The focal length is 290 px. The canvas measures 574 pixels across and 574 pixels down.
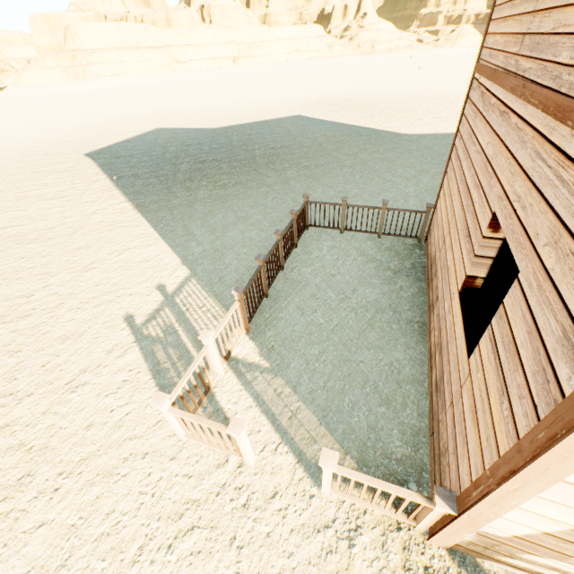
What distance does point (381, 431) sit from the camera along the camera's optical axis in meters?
3.90

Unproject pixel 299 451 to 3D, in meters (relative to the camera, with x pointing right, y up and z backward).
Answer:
(0.16, -2.16, -3.78)

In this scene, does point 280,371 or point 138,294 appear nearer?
point 280,371

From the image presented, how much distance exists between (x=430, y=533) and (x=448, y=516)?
2.04ft

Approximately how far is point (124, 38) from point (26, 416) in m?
90.4

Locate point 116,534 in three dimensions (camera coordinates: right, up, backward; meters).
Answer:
(-1.92, -2.78, -3.23)

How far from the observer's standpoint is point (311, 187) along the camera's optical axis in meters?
10.6

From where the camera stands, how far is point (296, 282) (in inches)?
253

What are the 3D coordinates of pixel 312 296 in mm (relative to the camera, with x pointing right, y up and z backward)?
(540, -199, -6066)

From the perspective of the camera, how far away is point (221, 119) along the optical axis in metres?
21.8

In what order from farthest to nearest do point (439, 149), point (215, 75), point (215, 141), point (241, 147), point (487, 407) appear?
point (215, 75) > point (215, 141) > point (241, 147) > point (439, 149) > point (487, 407)

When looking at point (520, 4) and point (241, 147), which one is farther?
point (241, 147)

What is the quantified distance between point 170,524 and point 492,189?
17.0ft

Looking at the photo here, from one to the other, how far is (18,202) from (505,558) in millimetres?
16229

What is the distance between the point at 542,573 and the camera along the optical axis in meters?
2.59

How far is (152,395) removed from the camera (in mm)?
4527

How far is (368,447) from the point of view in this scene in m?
3.77

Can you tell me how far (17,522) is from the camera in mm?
3369

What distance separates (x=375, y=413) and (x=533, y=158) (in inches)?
135

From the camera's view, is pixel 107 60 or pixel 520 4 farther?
pixel 107 60

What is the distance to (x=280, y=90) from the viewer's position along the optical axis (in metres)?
33.8

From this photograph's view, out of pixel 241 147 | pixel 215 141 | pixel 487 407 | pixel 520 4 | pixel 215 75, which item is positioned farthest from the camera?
pixel 215 75

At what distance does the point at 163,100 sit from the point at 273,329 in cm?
3742
